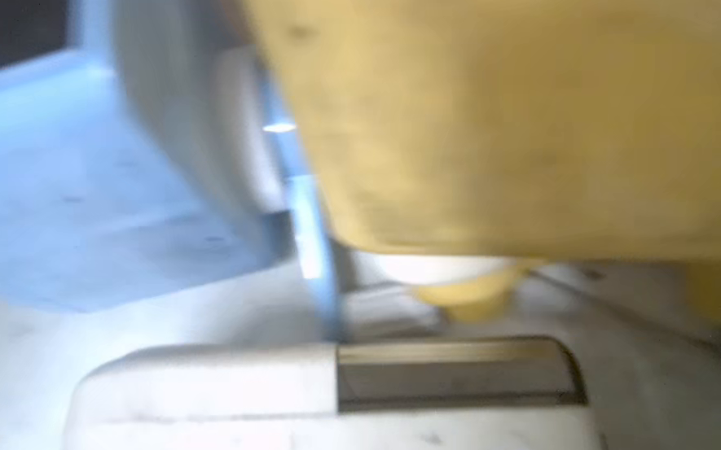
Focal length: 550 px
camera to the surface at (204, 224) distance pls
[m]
0.099 meters
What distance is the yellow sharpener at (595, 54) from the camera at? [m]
0.070 meters
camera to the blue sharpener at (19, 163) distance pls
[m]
0.073 meters
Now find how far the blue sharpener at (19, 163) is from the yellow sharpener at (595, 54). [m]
0.077 meters
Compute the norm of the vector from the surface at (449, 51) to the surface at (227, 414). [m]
0.053 meters
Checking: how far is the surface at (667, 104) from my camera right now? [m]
0.070 meters
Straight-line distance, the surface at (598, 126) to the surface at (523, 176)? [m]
0.011 meters
